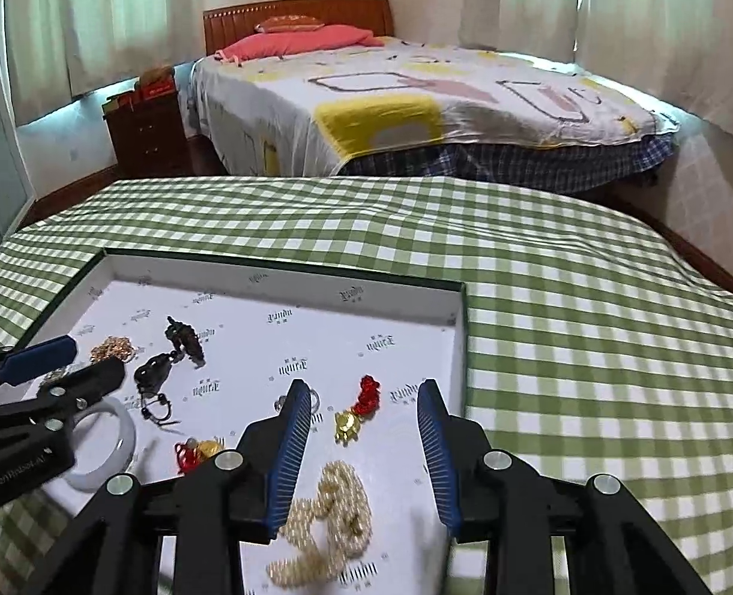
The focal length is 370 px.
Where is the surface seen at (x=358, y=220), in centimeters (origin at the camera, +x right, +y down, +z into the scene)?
(-0.7, -7.2, 34.3)

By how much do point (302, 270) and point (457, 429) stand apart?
0.615 ft

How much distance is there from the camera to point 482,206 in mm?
425

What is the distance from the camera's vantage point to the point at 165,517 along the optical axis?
6.1 centimetres

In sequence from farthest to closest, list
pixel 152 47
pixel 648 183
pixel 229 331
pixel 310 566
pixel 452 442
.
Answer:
pixel 152 47 → pixel 648 183 → pixel 229 331 → pixel 310 566 → pixel 452 442

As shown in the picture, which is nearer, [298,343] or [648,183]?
[298,343]

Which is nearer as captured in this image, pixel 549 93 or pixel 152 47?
pixel 549 93

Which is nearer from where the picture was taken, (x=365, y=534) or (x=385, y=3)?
(x=365, y=534)

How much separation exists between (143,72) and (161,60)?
132 millimetres

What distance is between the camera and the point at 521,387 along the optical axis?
0.216 m

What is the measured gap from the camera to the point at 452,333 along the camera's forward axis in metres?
0.249

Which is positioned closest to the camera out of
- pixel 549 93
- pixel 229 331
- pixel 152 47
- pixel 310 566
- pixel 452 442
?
pixel 452 442

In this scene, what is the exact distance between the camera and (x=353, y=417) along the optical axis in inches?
7.81

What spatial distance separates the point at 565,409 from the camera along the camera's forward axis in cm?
20.2

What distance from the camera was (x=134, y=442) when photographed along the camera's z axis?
0.602 ft

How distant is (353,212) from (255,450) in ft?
0.988

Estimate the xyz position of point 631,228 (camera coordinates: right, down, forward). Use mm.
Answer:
(353, -93, 394)

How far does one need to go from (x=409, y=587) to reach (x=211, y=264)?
257 millimetres

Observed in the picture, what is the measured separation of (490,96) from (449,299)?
2.099 ft

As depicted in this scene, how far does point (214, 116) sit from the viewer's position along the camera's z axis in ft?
4.189

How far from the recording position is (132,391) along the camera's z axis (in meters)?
0.214

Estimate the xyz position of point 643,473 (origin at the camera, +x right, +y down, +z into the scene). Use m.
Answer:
(0.170, 0.107, 0.159)

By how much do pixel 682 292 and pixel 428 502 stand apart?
33.3cm
